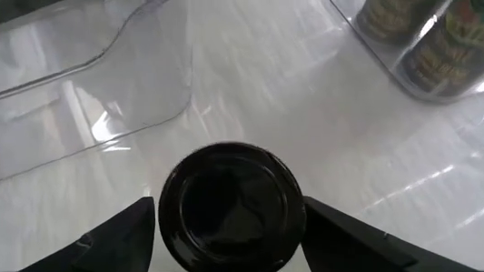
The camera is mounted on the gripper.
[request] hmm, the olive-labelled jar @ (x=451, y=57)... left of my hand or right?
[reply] right
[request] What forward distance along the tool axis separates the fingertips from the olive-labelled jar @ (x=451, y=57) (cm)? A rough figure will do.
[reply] 10
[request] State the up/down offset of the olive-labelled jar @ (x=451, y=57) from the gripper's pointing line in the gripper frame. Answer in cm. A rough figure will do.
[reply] up 5
